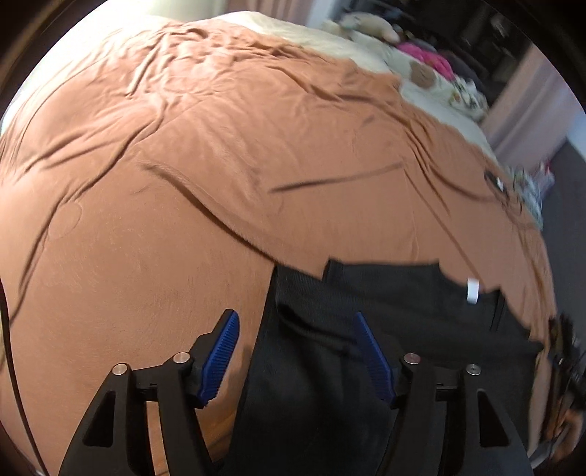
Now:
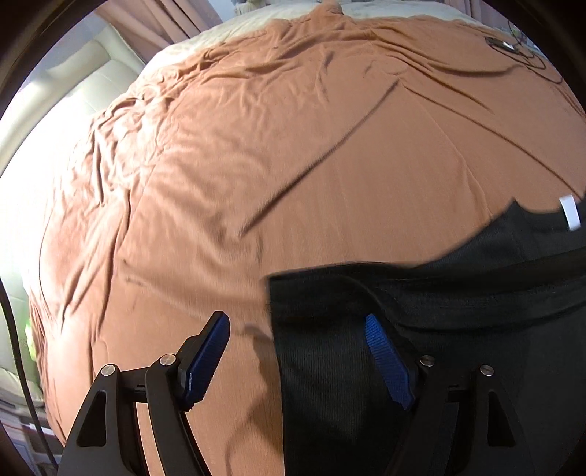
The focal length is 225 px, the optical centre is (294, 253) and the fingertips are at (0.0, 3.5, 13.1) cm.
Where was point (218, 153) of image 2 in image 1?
[264, 130]
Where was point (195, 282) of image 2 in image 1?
[223, 203]
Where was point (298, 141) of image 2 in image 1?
[325, 161]
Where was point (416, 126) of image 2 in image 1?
[397, 197]
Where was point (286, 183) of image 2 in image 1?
[310, 181]
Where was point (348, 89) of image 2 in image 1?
[368, 149]
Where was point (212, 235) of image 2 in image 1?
[248, 179]
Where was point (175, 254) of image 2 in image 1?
[207, 174]
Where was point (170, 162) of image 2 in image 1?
[219, 108]
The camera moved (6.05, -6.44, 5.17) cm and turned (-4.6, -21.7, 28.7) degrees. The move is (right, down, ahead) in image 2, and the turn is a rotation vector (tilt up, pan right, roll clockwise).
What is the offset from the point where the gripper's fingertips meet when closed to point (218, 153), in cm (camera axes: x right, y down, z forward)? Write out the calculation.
Same point in image 1: (264, 130)
Lens distortion: noticeable, but triangulation still works here
Without the rotation = (264, 130) rotated by (4.6, 21.7, -28.7) degrees = (285, 120)
Parallax in x = 285 − 218 = 67 px
Pixels from centre = 285 − 294 = -9 px
Depth = (focal length × move right − pixels from centre × move ahead) / parallax = (225 × 6.05 − (-9) × 5.17) / 67 = (1361.25 − (-46.53)) / 67 = 1407.78 / 67 = 21.0 cm
Right of the camera ≈ -8.0 cm
Down from the camera ≈ -10.6 cm
From the fingertips = (right, down, depth) − fingertips = (-8.0, -10.6, 21.0) − (0.0, 3.5, 13.1) = (-8.0, -14.1, 7.9) cm
If I closed now, would that point be between the fingertips? no
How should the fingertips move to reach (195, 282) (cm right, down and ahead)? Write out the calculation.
Same point in image 1: (223, 203)
Lens distortion: small
Without the rotation = (223, 203) rotated by (4.6, 21.7, -28.7) degrees = (288, 206)
Parallax in x = 288 − 195 = 93 px
Pixels from centre = 288 − 294 = -6 px
Depth = (focal length × move right − pixels from centre × move ahead) / parallax = (225 × 6.05 − (-6) × 5.17) / 93 = (1361.25 − (-31.02)) / 93 = 1392.27 / 93 = 15.0 cm
Right of the camera ≈ -7.1 cm
Down from the camera ≈ 2.1 cm
From the fingertips = (right, down, depth) − fingertips = (-7.1, 2.1, 15.0) − (0.0, 3.5, 13.1) = (-7.1, -1.4, 1.9) cm
If I closed now, would that point be between the fingertips? no
